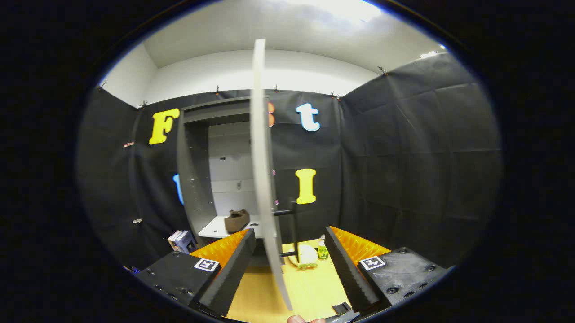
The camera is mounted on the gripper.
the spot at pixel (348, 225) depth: 1045 mm
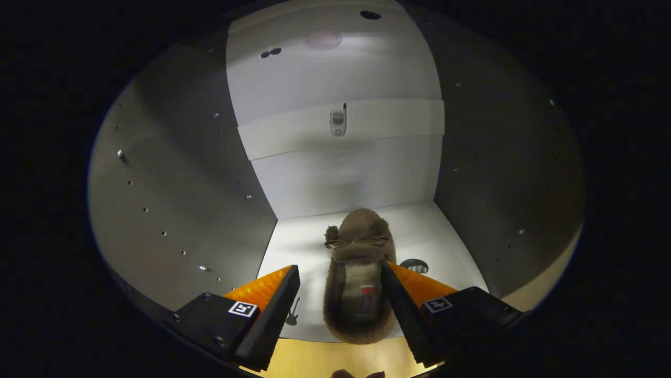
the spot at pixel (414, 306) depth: 70 mm
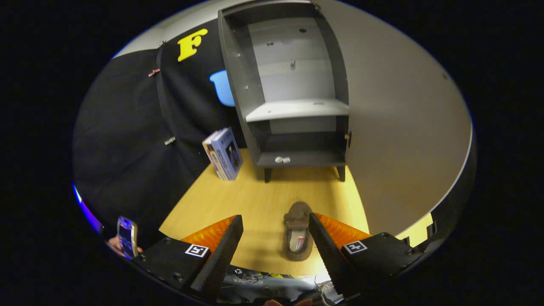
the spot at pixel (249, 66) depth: 432 mm
